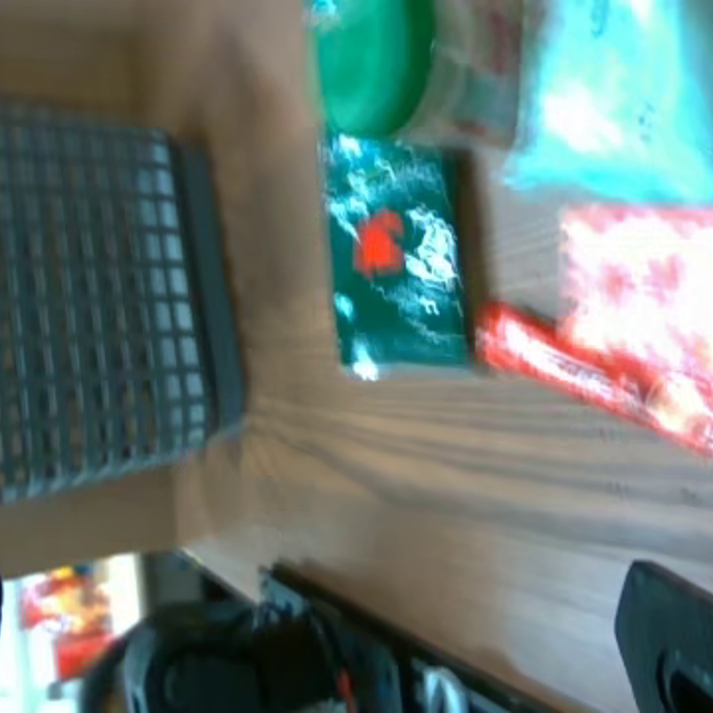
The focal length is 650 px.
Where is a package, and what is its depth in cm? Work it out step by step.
Position in the image: (696, 286)
Edges: (694, 208), (694, 373)
Apparent size = 373 - 208 = 165 px
Physical size: about 5.1 cm
Distance = focal length * physical size / apparent size = 650 * 5.1 / 165 = 20.1 cm
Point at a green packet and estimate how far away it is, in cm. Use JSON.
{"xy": [387, 179], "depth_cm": 35.6}
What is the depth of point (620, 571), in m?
0.252
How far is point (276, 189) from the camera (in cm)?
53.7
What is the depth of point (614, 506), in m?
0.252
